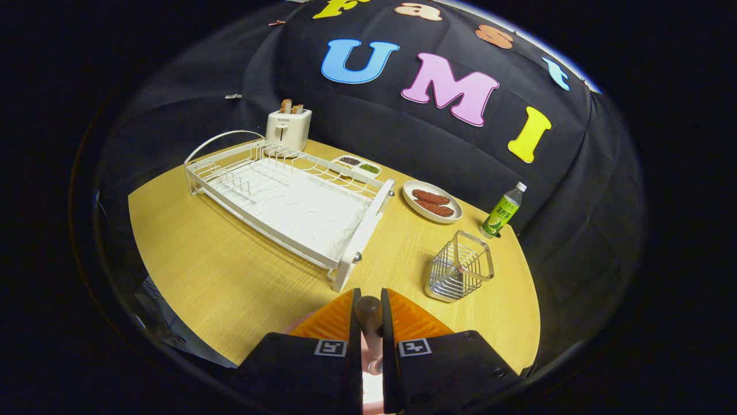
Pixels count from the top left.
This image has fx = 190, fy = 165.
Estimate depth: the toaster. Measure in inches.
Approximately 17.9 inches.

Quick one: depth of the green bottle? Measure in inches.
Approximately 17.5 inches.

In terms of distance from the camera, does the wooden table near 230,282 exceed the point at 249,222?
No.

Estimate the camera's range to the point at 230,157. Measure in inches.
Approximately 17.3 inches.

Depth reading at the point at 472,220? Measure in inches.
Approximately 22.0 inches.

